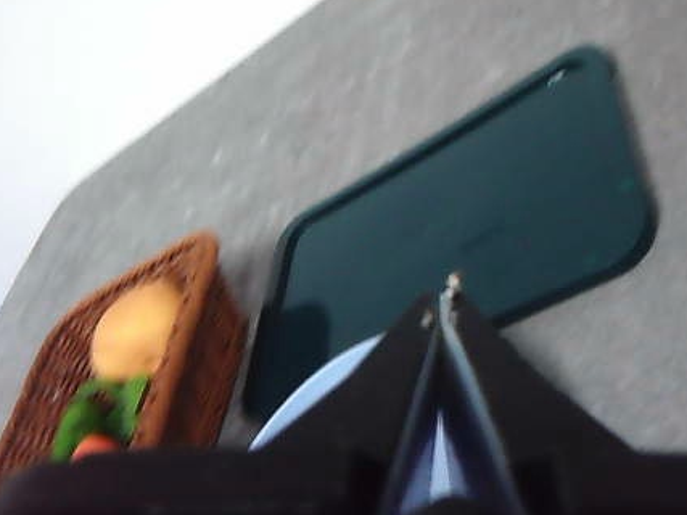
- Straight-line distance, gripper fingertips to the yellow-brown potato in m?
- 0.374 m
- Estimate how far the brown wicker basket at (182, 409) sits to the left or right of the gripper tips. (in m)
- Left: 0.142 m
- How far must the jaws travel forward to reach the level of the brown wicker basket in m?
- 0.221 m
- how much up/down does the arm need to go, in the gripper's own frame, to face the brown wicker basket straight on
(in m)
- Down: 0.195 m
